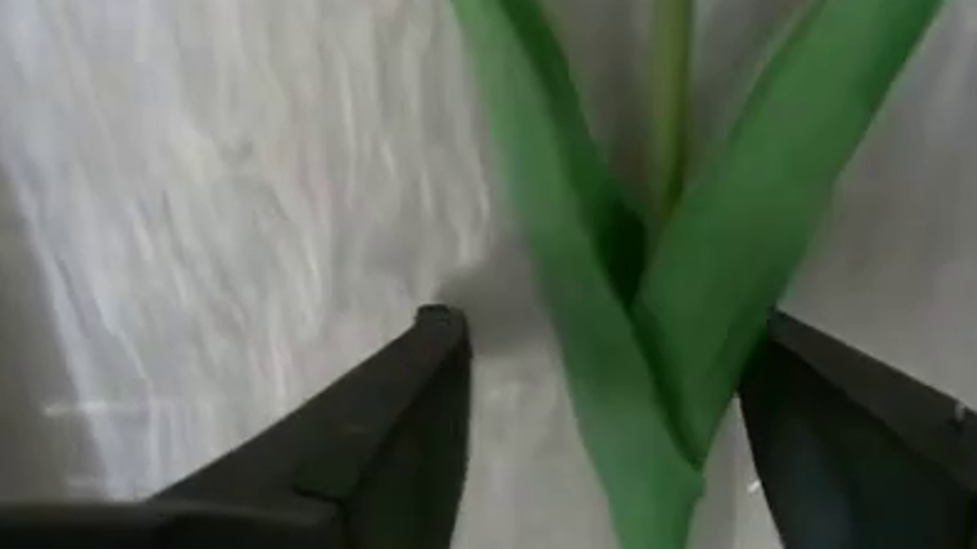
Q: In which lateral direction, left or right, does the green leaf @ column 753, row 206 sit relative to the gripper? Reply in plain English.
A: The lateral correction needed for the green leaf @ column 753, row 206 is to the right.
